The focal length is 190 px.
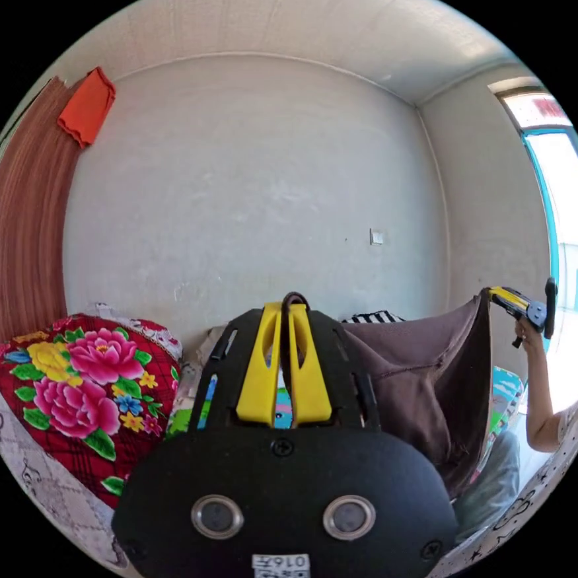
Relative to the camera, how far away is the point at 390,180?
1278 millimetres

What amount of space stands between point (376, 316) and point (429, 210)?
4.207ft

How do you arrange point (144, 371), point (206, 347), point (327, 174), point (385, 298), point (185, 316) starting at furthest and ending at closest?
1. point (385, 298)
2. point (327, 174)
3. point (185, 316)
4. point (206, 347)
5. point (144, 371)

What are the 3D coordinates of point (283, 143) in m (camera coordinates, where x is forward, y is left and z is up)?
(1.028, 0.033, 0.969)

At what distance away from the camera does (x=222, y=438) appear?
0.044 meters

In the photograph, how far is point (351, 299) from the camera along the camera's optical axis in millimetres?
1258

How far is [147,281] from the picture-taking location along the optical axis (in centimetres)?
88.0

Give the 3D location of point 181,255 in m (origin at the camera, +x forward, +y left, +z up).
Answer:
(0.933, 0.601, 0.195)

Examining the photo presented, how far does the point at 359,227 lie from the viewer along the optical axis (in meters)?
1.228

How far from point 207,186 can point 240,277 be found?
57.7 cm

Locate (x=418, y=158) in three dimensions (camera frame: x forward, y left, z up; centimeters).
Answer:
(136.1, -132.4, 136.5)

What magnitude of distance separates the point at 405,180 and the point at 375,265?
35.47 inches

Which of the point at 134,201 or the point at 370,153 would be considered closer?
the point at 134,201

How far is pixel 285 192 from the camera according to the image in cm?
106.9

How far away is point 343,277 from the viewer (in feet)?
4.018

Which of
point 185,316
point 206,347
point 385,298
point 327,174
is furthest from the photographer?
point 385,298

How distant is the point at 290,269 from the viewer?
1121 mm

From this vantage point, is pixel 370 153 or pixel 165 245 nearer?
pixel 165 245

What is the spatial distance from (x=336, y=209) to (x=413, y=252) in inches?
32.50

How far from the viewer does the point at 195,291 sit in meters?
0.971

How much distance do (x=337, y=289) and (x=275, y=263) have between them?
0.452 meters

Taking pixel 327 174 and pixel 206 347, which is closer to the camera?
pixel 206 347

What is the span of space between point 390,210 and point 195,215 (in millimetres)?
1398
